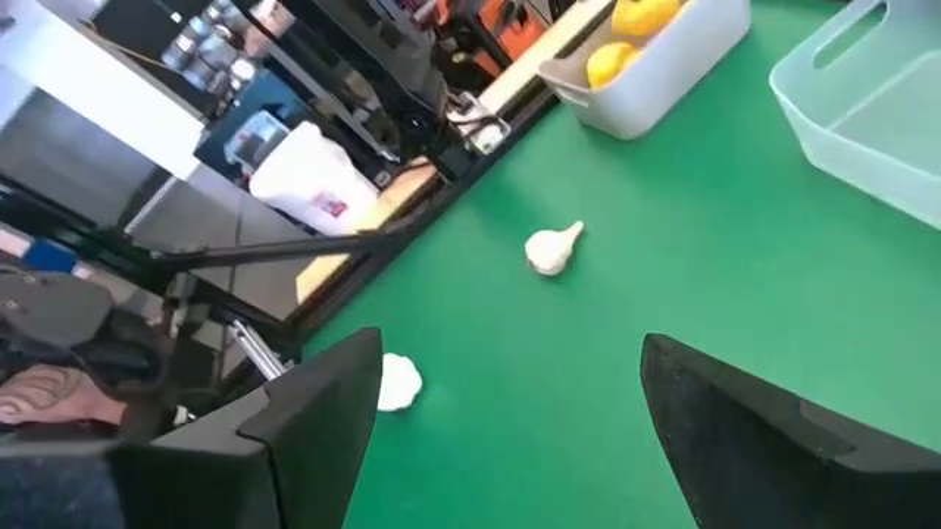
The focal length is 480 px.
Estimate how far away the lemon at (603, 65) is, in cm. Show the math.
Actual size: about 5.7 cm
Edge pixels: (588, 79), (628, 44)
Size in pixels = sqrt((628 - 588)^2 + (79 - 44)^2) = 53 px
Depth = focal length * actual size / size in pixels = 480 * 5.7 / 53 = 51.6 cm
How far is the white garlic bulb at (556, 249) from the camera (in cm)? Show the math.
Actual size: about 3.9 cm
Edge pixels: (552, 231), (561, 269)
Size in pixels = sqrt((561 - 552)^2 + (269 - 231)^2) = 39 px
Depth = focal length * actual size / size in pixels = 480 * 3.9 / 39 = 48.0 cm
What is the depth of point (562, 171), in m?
0.55
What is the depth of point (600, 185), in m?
0.50
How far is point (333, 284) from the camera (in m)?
0.72
